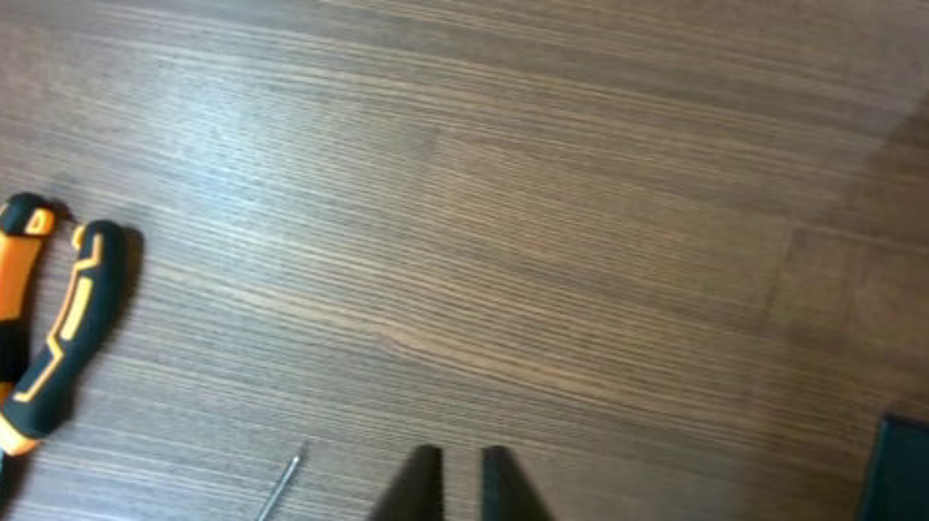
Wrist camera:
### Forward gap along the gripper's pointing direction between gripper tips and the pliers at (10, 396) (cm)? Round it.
13 cm

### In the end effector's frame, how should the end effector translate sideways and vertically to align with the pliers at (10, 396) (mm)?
188 mm left, 94 mm down

